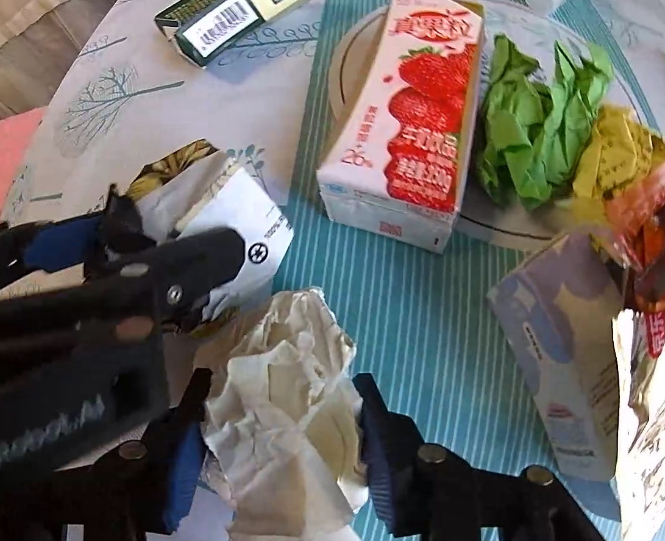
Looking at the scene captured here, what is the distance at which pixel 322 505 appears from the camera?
0.081 meters

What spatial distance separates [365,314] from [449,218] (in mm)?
53

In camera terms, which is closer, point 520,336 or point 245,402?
point 245,402

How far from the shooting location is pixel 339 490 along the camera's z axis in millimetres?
85

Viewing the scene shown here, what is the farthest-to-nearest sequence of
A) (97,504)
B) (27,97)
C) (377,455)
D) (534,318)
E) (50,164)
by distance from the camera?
(27,97) > (50,164) > (534,318) > (377,455) > (97,504)

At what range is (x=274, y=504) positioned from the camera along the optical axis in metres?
0.083

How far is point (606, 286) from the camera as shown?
9.9 cm

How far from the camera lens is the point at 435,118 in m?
0.129

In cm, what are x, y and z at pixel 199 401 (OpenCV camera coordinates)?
(-3.7, 3.7, 9.6)

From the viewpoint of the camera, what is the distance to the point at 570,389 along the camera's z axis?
107mm

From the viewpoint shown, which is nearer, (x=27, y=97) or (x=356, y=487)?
(x=356, y=487)

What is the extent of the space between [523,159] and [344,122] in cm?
7.2

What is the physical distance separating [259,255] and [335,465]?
0.259 ft

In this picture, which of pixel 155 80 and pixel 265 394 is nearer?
pixel 265 394

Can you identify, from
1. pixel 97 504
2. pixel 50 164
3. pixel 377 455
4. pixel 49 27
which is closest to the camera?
pixel 97 504

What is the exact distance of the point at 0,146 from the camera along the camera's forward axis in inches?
18.07

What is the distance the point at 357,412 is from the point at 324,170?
0.266 feet

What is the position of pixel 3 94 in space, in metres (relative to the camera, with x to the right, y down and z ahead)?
(-1.252, -0.717, 0.908)

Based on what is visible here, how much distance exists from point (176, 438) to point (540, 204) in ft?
0.532

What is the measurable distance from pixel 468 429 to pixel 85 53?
1.375ft

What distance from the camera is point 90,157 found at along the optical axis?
0.205 meters

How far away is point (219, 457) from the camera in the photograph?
89mm

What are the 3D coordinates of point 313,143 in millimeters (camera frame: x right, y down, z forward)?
(-9, -64, 181)
